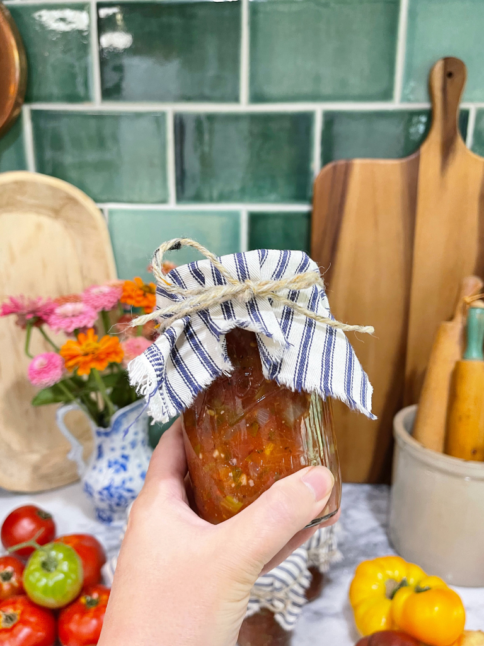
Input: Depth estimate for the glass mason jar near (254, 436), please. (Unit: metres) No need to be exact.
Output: roughly 0.31 metres
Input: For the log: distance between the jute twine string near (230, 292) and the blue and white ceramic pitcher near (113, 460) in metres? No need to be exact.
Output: roughly 0.32 metres
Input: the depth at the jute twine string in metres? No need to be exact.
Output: roughly 0.30 metres
